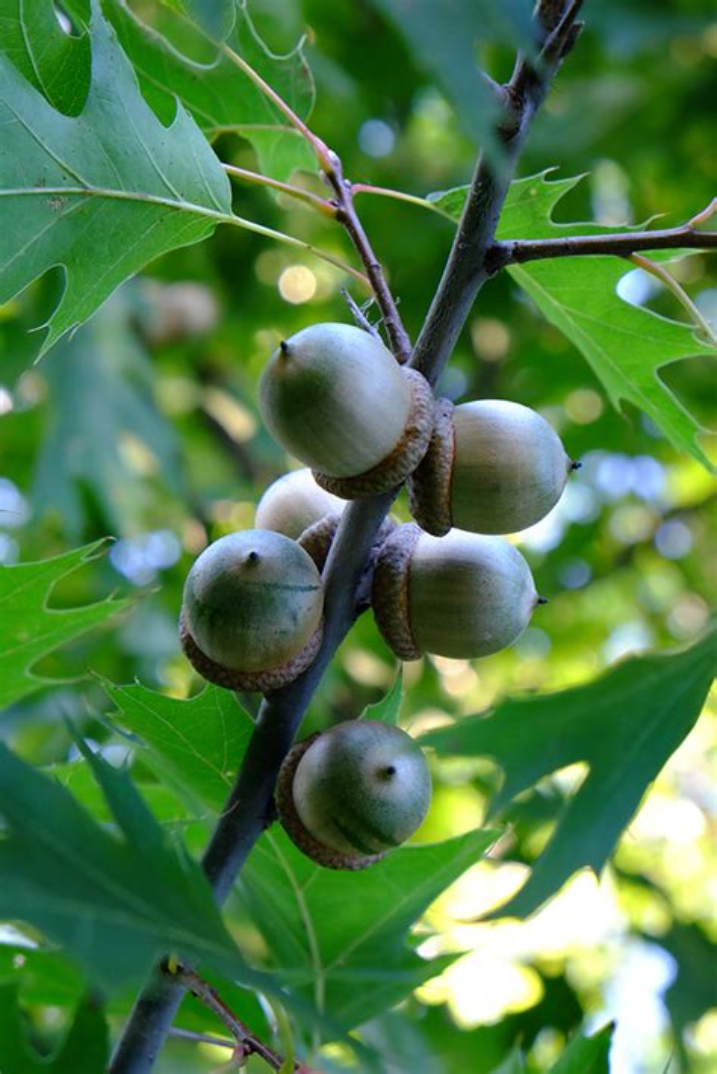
the brown branch @ <368, 260> longest visible dimension	3.0 cm.
physical length of the cluster of acorn @ <412, 564>	6.6 cm.
the cluster of acorn @ <412, 564> width	4.4 cm.
width of the acorn @ <347, 409>	1.8 cm.
the acorn @ <347, 409> depth	26.3 cm.
